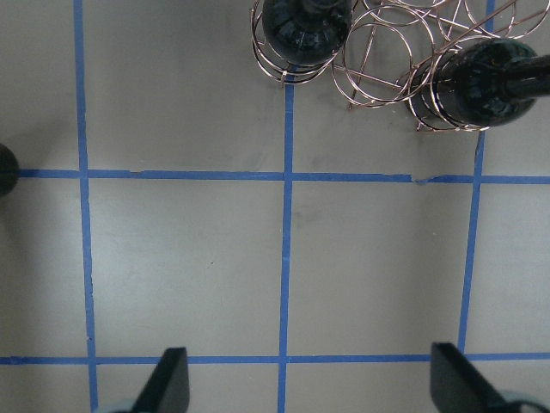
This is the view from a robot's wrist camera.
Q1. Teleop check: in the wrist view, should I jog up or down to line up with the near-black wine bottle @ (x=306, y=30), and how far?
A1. up by 175 mm

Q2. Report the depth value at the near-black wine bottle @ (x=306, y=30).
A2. 292 mm

